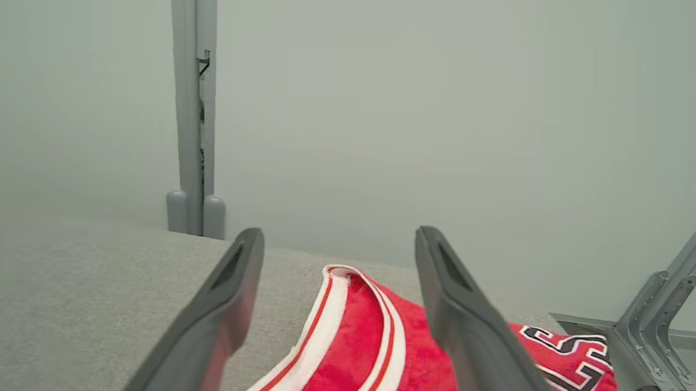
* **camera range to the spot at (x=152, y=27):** 54.9 centimetres
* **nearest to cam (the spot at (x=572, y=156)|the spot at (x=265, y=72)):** the spot at (x=265, y=72)
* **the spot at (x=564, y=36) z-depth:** 58.6 centimetres
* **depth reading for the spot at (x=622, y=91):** 63.6 centimetres
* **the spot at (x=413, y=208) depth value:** 73.6 centimetres
